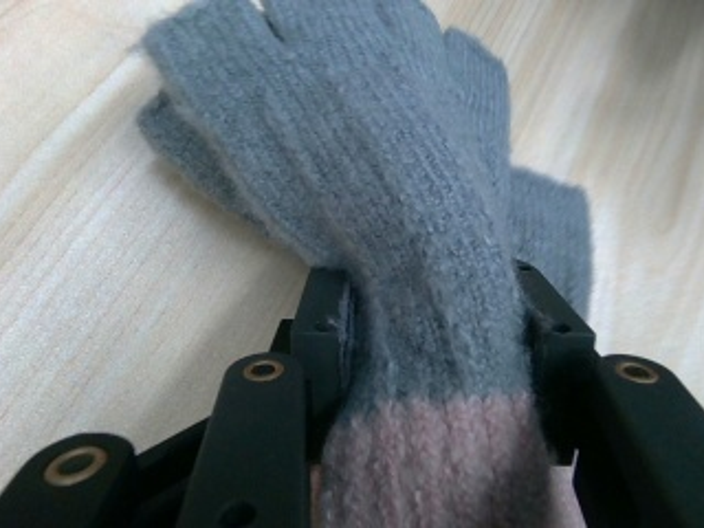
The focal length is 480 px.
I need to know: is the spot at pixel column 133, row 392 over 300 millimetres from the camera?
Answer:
No
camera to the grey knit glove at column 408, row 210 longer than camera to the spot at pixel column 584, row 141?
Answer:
No
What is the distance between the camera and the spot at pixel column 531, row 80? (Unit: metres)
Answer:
It's about 0.152 metres away.
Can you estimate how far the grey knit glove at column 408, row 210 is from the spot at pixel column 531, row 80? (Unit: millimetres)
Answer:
Approximately 101 millimetres.
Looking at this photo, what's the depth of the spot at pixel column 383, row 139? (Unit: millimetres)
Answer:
Close to 82 millimetres.
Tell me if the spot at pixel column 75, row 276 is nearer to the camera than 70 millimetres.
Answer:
No
